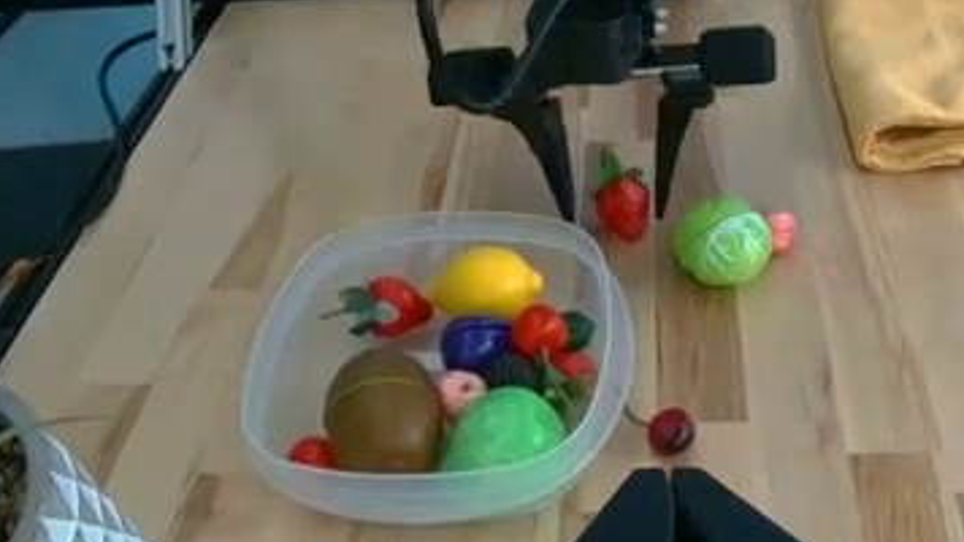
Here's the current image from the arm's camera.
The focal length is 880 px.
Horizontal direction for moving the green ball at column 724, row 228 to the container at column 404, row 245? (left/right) Left.
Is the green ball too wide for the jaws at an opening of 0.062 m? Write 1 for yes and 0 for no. 0
